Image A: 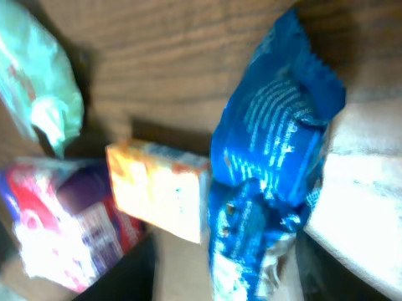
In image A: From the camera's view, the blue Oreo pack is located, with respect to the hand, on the right.
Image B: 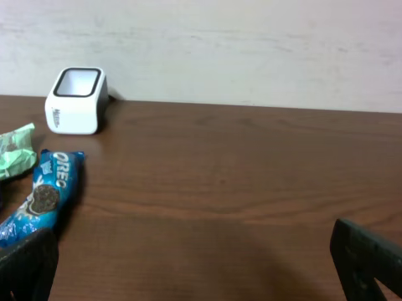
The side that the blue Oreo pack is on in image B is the left.
